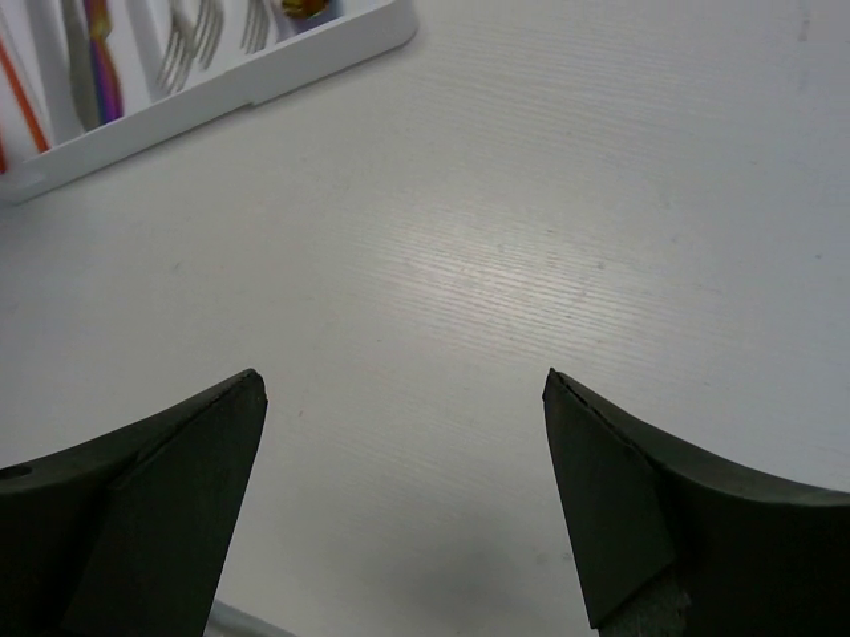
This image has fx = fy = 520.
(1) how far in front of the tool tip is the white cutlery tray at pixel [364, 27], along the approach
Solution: About 290 millimetres
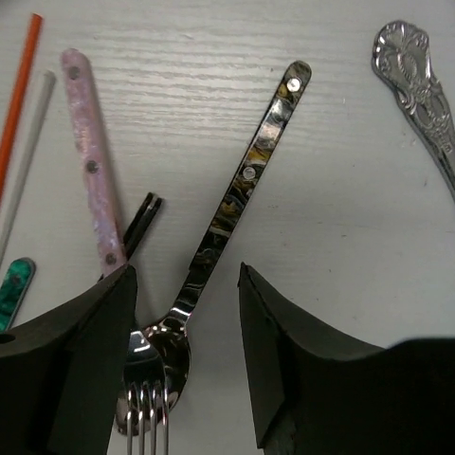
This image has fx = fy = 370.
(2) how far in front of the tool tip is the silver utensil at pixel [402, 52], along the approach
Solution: About 96 millimetres
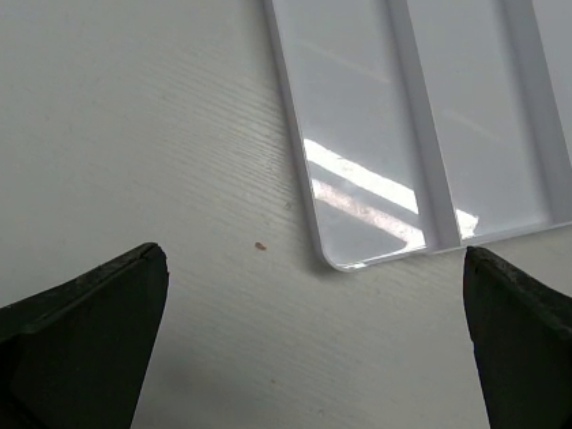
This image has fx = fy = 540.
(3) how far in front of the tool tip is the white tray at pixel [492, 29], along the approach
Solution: About 231 millimetres
